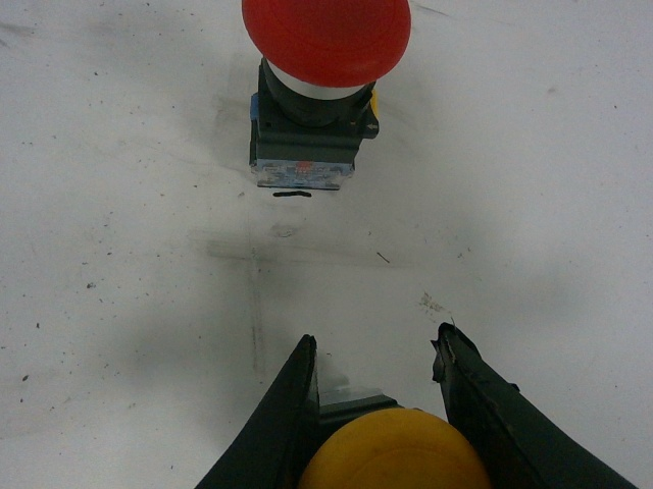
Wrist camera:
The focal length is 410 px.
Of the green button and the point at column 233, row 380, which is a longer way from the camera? No green button visible.
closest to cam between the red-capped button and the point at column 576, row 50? The red-capped button.
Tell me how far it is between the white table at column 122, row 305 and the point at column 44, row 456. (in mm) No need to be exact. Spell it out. Fifty-one millimetres.
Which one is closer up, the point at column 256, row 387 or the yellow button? The yellow button.
